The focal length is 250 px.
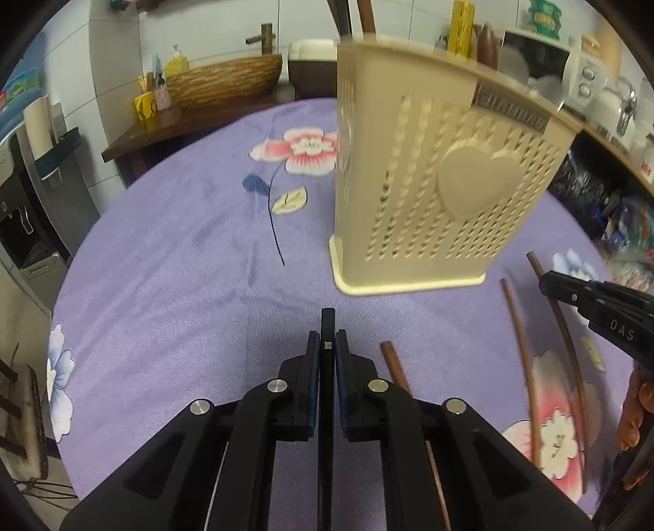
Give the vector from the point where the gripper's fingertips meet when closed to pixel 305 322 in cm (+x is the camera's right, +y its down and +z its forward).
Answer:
(-1.4, -0.3, 3.2)

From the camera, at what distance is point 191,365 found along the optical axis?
0.448 ft

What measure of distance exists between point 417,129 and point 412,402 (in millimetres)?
100

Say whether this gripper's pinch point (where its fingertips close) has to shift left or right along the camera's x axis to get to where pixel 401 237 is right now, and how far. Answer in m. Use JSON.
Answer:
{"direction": "right", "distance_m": 0.043}

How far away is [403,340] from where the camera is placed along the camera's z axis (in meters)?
0.157

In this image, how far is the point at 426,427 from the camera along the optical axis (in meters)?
0.062

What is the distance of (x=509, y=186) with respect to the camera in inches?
4.21

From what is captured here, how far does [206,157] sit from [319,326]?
0.996ft

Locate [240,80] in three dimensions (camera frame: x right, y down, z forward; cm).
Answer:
(-23.4, -52.4, 49.7)

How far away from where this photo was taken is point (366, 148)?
0.093 m

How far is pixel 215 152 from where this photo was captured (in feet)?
1.031

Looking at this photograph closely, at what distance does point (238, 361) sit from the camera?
14.2 centimetres

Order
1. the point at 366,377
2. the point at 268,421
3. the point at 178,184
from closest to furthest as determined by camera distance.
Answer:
the point at 268,421 → the point at 366,377 → the point at 178,184

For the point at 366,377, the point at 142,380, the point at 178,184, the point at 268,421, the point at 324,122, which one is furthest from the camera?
the point at 324,122

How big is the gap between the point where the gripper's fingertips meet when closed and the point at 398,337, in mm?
55

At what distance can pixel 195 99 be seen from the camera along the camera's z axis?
1.641ft

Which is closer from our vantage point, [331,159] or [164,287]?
[164,287]

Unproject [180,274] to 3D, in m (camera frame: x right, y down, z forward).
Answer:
(-0.120, 0.000, 0.179)

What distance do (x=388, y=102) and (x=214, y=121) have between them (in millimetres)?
649

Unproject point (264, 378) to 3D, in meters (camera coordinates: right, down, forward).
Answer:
(-0.038, 0.062, 0.137)

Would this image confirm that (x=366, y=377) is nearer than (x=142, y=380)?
Yes

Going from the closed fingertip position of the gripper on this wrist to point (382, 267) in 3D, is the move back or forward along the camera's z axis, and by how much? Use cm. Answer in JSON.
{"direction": "forward", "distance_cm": 3.0}

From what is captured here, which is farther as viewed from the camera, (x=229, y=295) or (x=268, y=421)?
(x=229, y=295)

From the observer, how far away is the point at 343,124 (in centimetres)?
11.3

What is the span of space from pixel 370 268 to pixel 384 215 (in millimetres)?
45

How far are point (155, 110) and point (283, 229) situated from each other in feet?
3.108

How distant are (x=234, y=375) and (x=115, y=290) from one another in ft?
0.469
